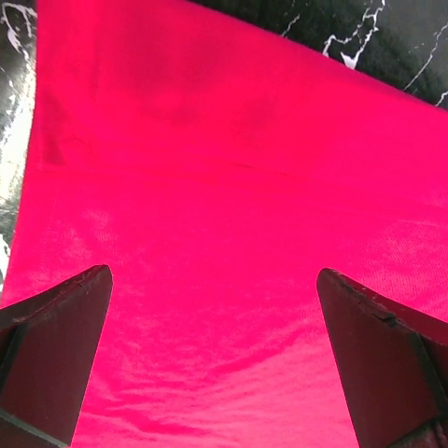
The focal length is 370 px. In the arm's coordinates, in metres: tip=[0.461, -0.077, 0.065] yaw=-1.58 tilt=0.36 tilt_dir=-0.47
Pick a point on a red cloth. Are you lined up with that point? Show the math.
Red cloth: pixel (212, 159)
Going straight down, the gripper lands at: (200, 215)
Error right in the image ≈ 0.006 m
Error up in the image ≈ 0.030 m
Image right, in the arm's axes = (cos(yaw), sin(yaw)) = (cos(-1.58), sin(-1.58)) = (-0.009, -1.000)
Image up, in the arm's axes = (-sin(yaw), cos(yaw)) = (1.000, -0.009)
Move = error right × image right + error up × image up = 0.006 × (-0.009, -1.000) + 0.030 × (1.000, -0.009) = (0.030, -0.006) m
Target = tip + move = (0.461, -0.077) + (0.030, -0.006) = (0.491, -0.083) m
Distance to move = √(0.030² + (-0.006)²) = 0.031 m
Lined up (within 0.02 m)? 0.031 ≥ 0.02, so no
